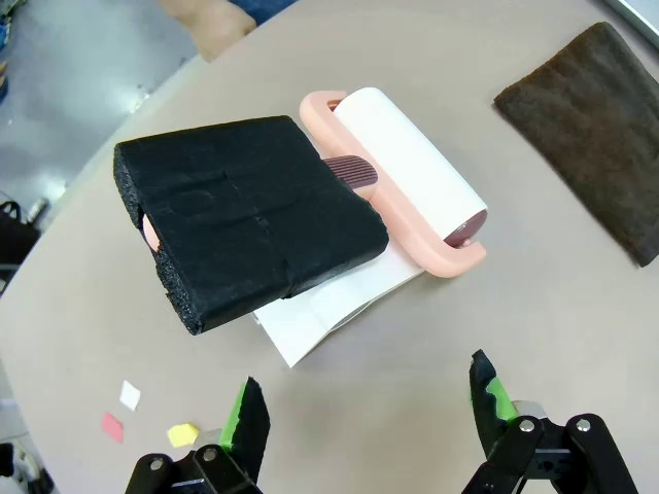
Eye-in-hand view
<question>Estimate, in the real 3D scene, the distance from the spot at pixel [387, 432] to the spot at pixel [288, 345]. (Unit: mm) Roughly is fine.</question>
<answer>~87 millimeters.</answer>
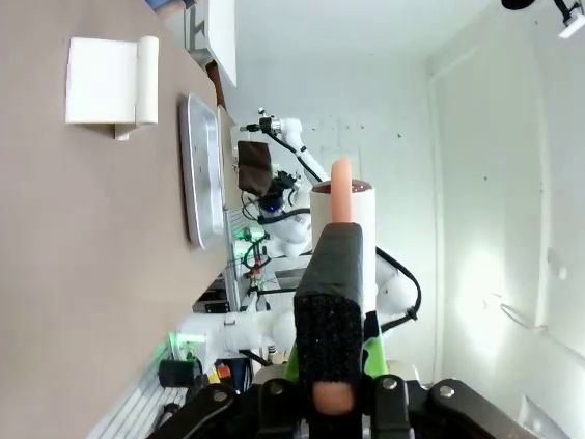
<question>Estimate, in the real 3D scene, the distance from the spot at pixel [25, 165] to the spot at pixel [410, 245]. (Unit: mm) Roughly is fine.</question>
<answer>~3986 millimeters.</answer>
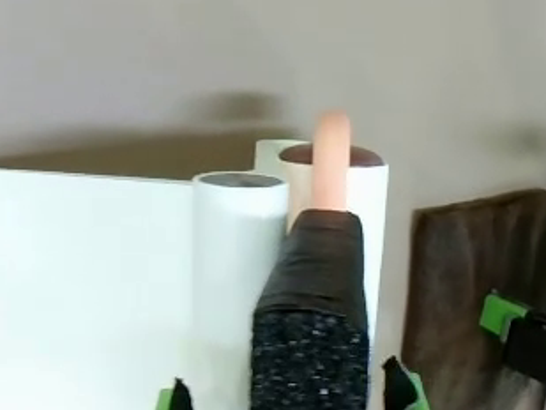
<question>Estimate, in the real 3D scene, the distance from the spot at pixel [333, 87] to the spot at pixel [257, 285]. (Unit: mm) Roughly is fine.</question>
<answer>~149 millimeters.</answer>
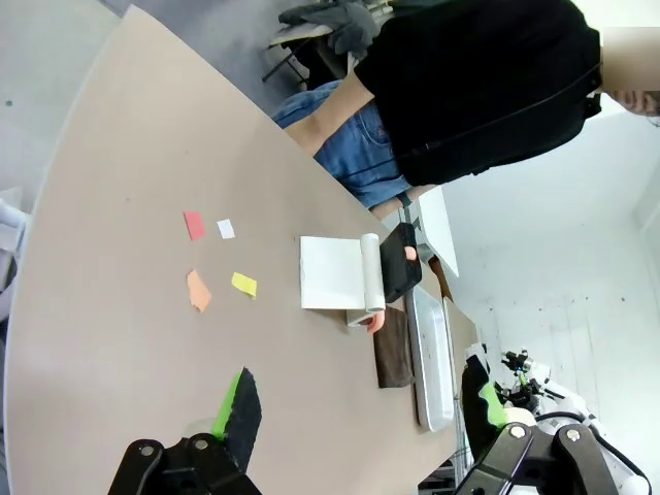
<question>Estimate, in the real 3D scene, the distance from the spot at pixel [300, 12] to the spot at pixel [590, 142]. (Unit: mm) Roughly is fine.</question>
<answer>~2540 millimeters.</answer>
